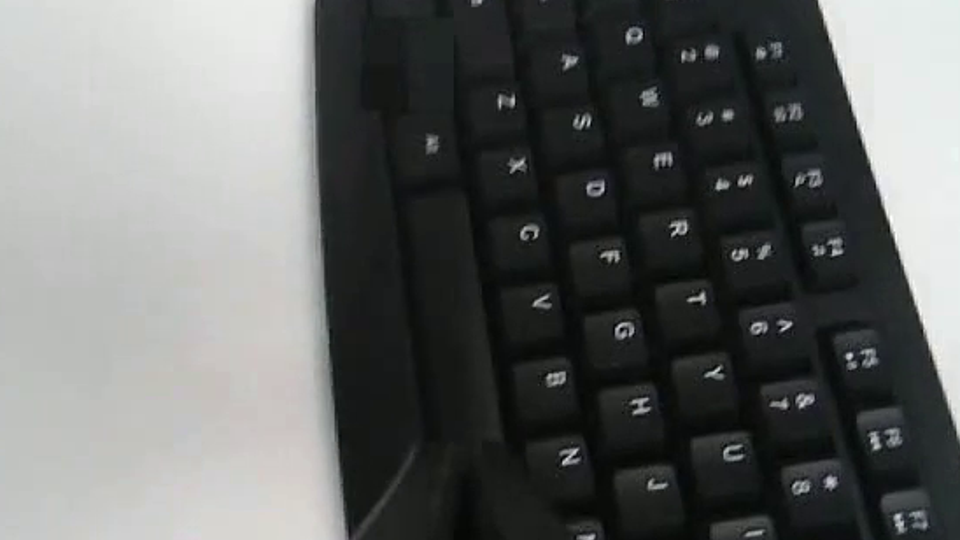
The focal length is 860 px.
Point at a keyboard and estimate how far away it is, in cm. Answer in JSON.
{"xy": [612, 256], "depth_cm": 21.5}
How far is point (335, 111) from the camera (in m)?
0.234
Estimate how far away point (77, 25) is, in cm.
25.1
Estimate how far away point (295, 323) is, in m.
0.226
